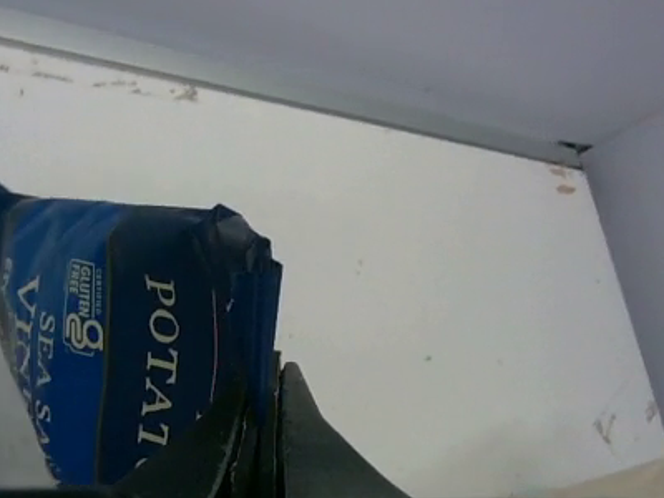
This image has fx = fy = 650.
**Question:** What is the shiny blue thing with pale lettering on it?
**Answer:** A bag of potato chips

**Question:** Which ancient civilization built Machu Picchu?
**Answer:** The Inca

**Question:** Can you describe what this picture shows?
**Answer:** A dark gripper is at the sealed edge of a blue bag with the letters "POTAT" visible on it, in front of a scuffed white surface.

**Question:** Compute the depth of the point at (399, 269) in camera coordinates. Report lengths in cm. Round it. Format: JSON
**Answer:** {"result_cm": 48}

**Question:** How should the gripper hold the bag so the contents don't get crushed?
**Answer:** Gently, by its sealed edge

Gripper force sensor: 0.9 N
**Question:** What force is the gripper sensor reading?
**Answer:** The gripper force sensor reads 0.9 N.

